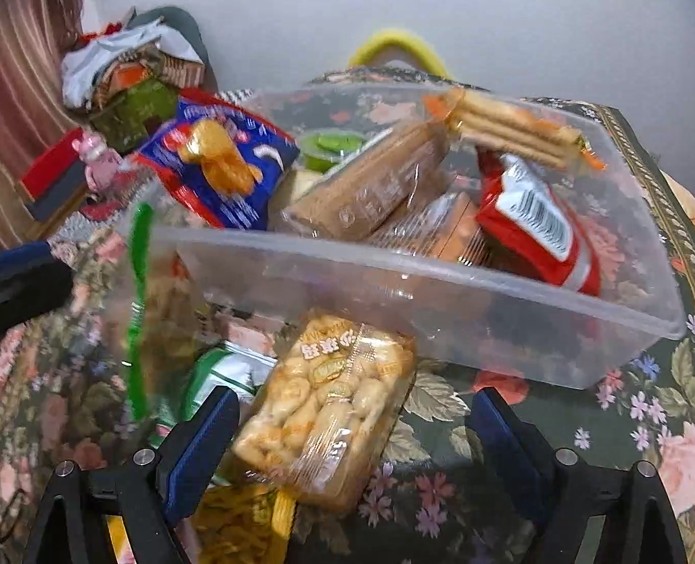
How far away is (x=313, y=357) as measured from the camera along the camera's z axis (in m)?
0.115

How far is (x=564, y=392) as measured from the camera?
4.62 inches

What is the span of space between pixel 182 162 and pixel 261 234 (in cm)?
5.7

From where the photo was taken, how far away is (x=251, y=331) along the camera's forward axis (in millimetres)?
165

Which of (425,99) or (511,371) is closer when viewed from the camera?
(511,371)

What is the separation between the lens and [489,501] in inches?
3.67

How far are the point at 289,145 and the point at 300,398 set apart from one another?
13.8 centimetres

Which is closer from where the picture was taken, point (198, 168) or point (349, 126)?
point (198, 168)

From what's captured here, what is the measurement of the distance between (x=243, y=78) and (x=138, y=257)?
156.9 cm

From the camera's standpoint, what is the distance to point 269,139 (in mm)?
157

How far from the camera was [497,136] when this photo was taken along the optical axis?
13.1 cm

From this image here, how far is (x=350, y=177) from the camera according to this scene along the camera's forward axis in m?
0.136

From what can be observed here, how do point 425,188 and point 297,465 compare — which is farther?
point 425,188

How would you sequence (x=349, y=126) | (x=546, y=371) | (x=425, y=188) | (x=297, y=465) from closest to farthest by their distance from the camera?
(x=297, y=465) < (x=546, y=371) < (x=425, y=188) < (x=349, y=126)

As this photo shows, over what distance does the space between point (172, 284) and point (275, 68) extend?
4.840 feet

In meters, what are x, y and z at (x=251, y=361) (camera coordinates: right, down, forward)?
(-0.043, 0.035, 0.134)

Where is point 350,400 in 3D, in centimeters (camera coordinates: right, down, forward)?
(0.1, 4.0, 10.3)

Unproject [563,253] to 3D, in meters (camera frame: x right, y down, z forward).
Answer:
(0.088, -0.013, 0.107)

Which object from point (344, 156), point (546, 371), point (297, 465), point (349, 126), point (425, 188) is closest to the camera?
point (297, 465)

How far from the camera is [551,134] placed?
12.5 centimetres

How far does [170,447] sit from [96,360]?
0.177m

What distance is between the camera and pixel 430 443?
0.114 meters

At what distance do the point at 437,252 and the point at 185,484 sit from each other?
11.7 centimetres
